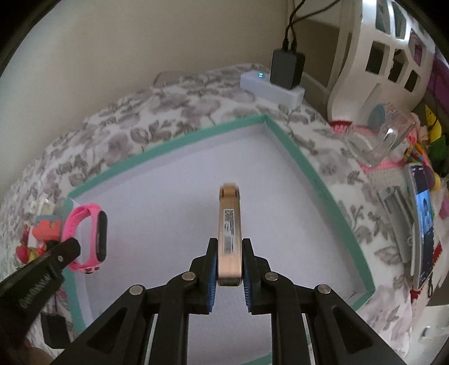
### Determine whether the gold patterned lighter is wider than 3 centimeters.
No.

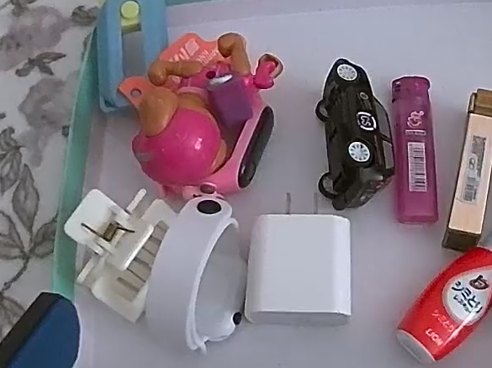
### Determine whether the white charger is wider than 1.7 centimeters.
Yes.

